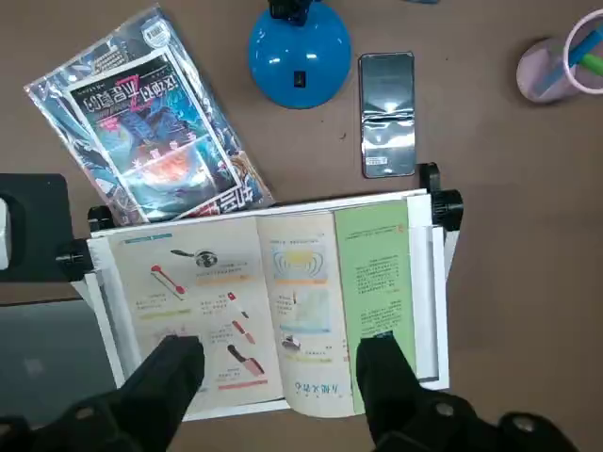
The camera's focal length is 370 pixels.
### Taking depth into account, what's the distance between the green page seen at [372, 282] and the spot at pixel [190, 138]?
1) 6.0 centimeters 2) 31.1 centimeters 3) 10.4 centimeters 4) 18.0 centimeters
2)

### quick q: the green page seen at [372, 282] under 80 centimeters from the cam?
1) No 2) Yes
2)

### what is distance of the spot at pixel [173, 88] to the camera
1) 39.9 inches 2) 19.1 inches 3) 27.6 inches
2)

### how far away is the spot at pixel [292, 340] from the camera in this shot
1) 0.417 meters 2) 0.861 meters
1)

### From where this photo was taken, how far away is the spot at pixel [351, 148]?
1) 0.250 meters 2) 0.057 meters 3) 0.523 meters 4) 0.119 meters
3)

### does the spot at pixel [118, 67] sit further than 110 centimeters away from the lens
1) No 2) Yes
1)

